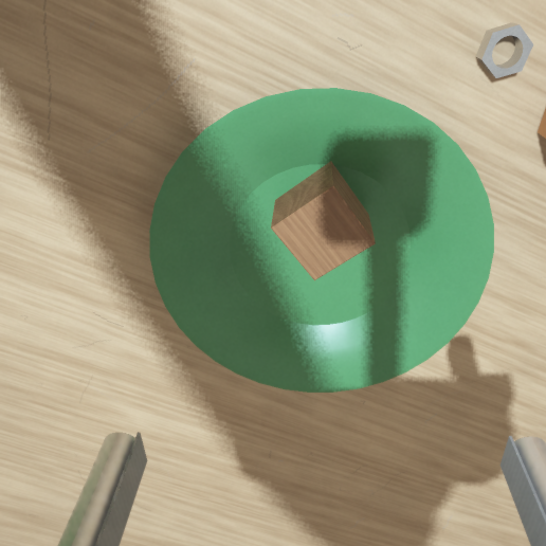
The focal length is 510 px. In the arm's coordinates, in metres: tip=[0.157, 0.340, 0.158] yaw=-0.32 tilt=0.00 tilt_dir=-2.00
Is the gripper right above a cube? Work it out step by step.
Cube: pixel (322, 221)
Going straight down, the gripper lands at: (318, 254)
Offset right in the image ≈ 0.001 m
Offset up in the image ≈ 0.031 m
Image right, in the arm's axes = (cos(yaw), sin(yaw)) = (cos(-0.32), sin(-0.32)) = (0.949, -0.315)
Image up, in the arm's axes = (-sin(yaw), cos(yaw)) = (0.315, 0.949)
Move = offset right × image right + offset up × image up = 0.001 × (0.949, -0.315) + 0.031 × (0.315, 0.949) = (0.011, 0.029) m
Target = tip + move = (0.157, 0.340) + (0.011, 0.029) = (0.168, 0.369) m
Distance to move = √(0.011² + 0.029²) = 0.031 m
Lined up (within 0.02 m)? 0.031 ≥ 0.02, so no
